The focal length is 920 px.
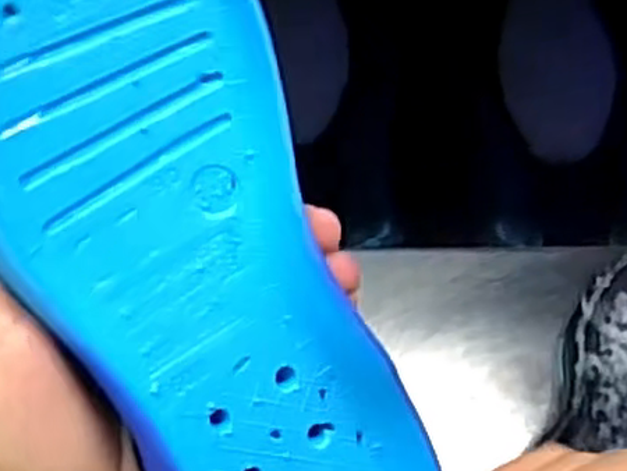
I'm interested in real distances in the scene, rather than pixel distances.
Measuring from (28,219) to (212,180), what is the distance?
2.04 inches

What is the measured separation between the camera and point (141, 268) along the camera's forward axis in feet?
0.795

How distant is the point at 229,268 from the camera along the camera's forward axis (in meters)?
0.252

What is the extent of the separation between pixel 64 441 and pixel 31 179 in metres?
0.068

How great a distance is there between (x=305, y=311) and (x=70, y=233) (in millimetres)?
67

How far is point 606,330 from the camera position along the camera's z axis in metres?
0.572

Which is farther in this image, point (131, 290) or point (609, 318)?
point (609, 318)

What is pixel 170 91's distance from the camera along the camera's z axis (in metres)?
0.245

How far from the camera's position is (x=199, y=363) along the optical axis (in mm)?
246

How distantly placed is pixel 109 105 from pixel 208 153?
3.0 centimetres

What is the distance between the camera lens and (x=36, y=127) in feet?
0.747

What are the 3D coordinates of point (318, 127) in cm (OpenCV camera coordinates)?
(0.1, -7.9, 69.3)

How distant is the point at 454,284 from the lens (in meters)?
0.607

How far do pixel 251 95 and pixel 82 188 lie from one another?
52mm

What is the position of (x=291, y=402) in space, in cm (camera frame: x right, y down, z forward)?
(-0.6, 4.7, 25.7)

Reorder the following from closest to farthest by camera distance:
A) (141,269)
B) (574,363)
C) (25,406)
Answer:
(25,406), (141,269), (574,363)

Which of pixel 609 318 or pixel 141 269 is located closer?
pixel 141 269

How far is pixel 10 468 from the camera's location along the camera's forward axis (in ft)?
0.718

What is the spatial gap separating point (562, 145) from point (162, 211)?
494mm

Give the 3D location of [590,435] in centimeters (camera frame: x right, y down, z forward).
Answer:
(15.3, 11.3, 53.8)

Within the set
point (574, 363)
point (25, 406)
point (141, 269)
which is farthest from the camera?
point (574, 363)

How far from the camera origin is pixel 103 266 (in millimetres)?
237
